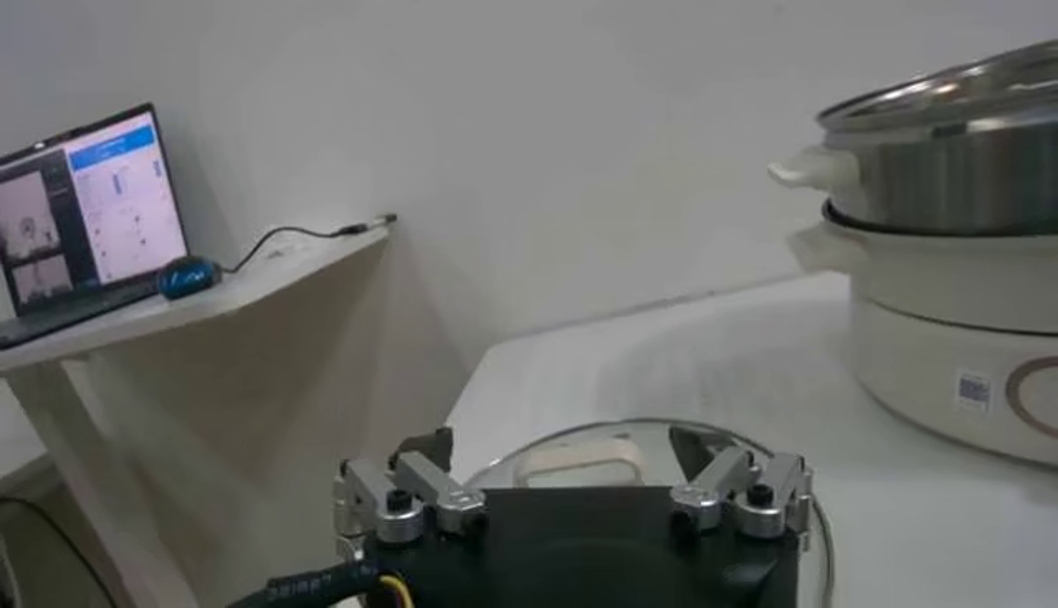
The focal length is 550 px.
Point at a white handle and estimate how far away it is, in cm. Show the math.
Position in the image: (820, 167)
Edge pixels: (776, 162), (858, 173)
Size in pixels = √((858 - 776)² + (173 - 162)²) = 83 px
Physical size ≈ 5.8 cm
Distance from the camera = focal length · physical size / size in pixels = 550 · 5.8 / 83 = 38.4 cm
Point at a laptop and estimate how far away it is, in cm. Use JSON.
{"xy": [90, 215], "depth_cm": 75.2}
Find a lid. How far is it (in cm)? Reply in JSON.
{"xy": [622, 446], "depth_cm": 33.6}
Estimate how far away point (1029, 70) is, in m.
0.444
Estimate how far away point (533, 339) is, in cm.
78.7
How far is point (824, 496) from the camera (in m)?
0.339
